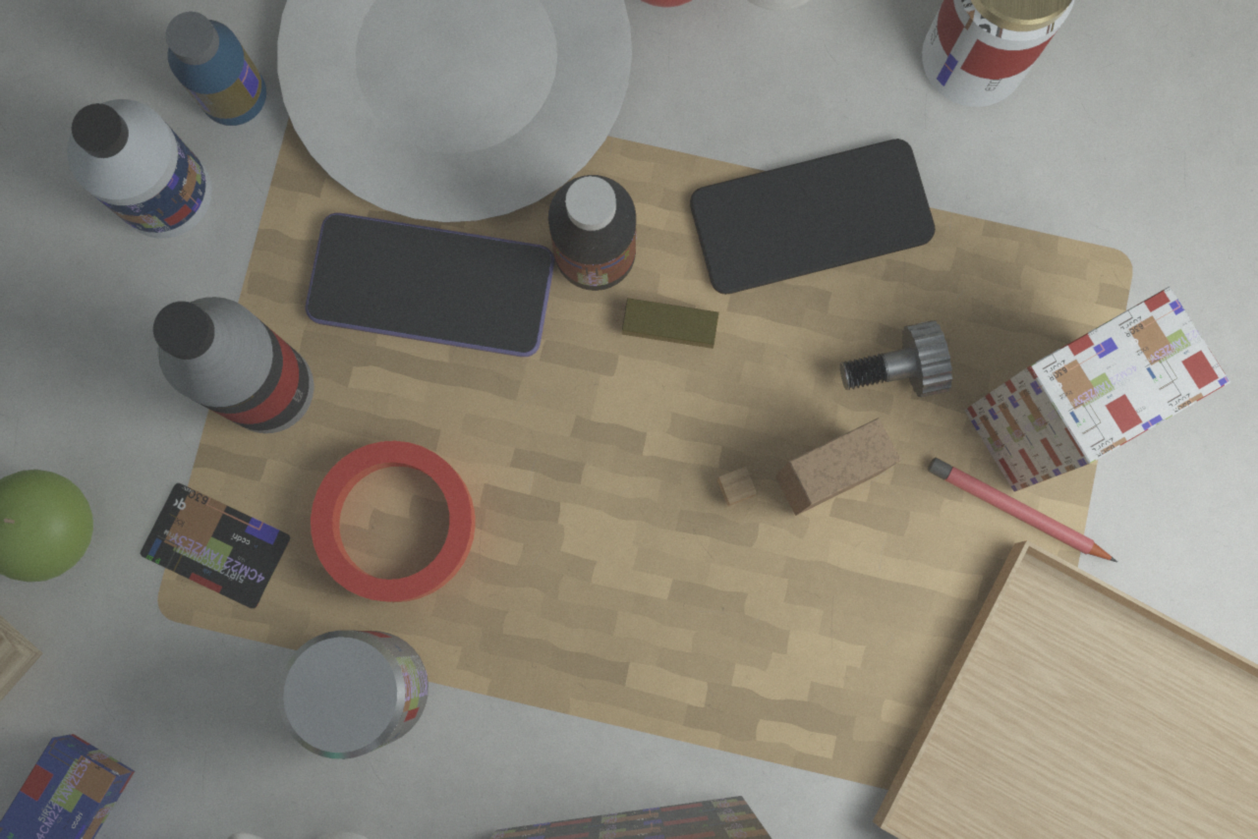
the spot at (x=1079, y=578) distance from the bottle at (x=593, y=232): 386 mm
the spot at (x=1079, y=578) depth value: 972 mm
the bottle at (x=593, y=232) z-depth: 915 mm
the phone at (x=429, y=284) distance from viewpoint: 1007 mm
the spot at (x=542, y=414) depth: 1002 mm
